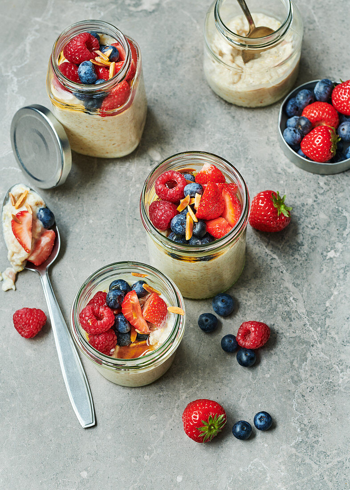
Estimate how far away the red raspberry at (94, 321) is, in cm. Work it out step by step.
Edges: (78, 319), (114, 319)
Physical size ≈ 2.7 cm
Apparent size = 114 − 78 = 36 px
Focal length ≈ 1110 px
Depth = focal length × physical size / apparent size = 1110 × 2.7 / 36 = 83.2 cm
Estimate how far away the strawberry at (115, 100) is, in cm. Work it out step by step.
Edges: (101, 113), (130, 87)
Physical size ≈ 3.1 cm
Apparent size = √((130 − 101)² + (113 − 87)²) = 39 px
Depth = focal length × physical size / apparent size = 1110 × 3.1 / 39 = 88.2 cm
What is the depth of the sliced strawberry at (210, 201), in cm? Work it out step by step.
Edges: (215, 183), (202, 219)
Physical size ≈ 2.9 cm
Apparent size = √((215 − 202)² + (219 − 183)²) = 38 px
Depth = focal length × physical size / apparent size = 1110 × 2.9 / 38 = 84.7 cm
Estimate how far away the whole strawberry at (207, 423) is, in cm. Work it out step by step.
Edges: (182, 420), (226, 420)
Physical size ≈ 3.4 cm
Apparent size = 226 − 182 = 44 px
Depth = focal length × physical size / apparent size = 1110 × 3.4 / 44 = 85.8 cm
